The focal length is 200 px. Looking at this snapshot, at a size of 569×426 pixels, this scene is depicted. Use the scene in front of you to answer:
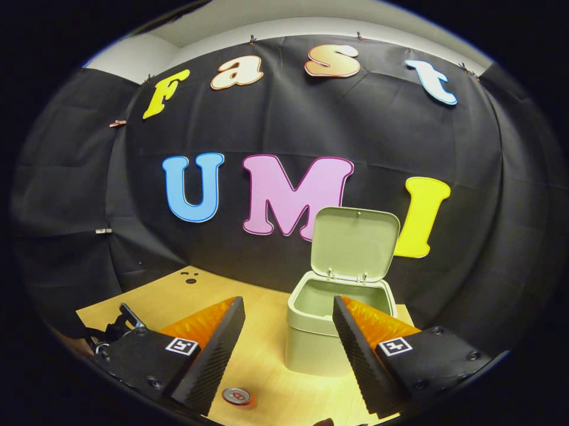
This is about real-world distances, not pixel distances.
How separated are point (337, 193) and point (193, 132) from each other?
1.966ft

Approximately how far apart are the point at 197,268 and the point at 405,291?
3.400 feet

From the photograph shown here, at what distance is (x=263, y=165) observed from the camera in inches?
23.56

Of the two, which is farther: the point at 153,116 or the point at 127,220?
the point at 127,220

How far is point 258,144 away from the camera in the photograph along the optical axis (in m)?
0.590

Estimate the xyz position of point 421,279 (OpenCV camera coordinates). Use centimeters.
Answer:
(51.8, 28.1, 54.5)

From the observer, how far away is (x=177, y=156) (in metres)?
0.652

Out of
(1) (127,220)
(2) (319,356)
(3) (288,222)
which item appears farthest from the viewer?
(1) (127,220)

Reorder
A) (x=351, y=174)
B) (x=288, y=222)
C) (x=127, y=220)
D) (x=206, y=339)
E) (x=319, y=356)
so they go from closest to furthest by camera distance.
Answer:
(x=206, y=339), (x=319, y=356), (x=351, y=174), (x=288, y=222), (x=127, y=220)

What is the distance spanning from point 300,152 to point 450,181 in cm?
50.9

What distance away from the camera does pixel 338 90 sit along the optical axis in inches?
18.76

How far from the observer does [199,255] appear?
84.0 centimetres

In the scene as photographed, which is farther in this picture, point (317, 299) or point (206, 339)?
point (317, 299)

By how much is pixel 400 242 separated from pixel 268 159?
1.735 ft

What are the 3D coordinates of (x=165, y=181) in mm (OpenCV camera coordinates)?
(-510, -157, 696)

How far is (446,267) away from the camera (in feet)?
1.622

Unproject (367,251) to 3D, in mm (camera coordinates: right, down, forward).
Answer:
(189, 97, 398)

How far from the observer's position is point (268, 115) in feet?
1.822

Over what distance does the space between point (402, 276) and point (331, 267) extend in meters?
0.357

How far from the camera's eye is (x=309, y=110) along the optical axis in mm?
520

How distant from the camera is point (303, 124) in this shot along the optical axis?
0.537 meters

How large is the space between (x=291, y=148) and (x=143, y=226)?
887mm

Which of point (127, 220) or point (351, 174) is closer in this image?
point (351, 174)
